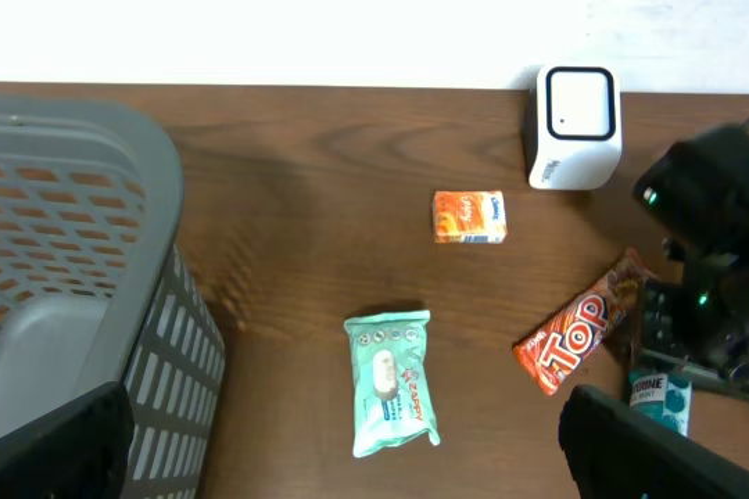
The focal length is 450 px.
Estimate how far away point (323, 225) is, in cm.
52.1
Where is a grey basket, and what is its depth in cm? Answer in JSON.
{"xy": [52, 307], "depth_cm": 47.1}
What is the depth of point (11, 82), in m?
0.650
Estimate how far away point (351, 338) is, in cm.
44.1
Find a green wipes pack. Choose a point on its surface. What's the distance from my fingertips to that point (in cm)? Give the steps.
Where the fingertips would meet: pixel (337, 409), depth ≈ 9.5 cm
Green wipes pack: pixel (387, 334), depth ≈ 42.7 cm
Ahead = object depth - fingertip depth = 42.7 - 9.5 = 33.2 cm
Right of the fingertips ≈ 4.4 cm
Down from the fingertips ≈ 4.6 cm
Total distance = √(ahead² + right² + down²) = √(33.2² + 4.4² + 4.6²) = 33.8 cm
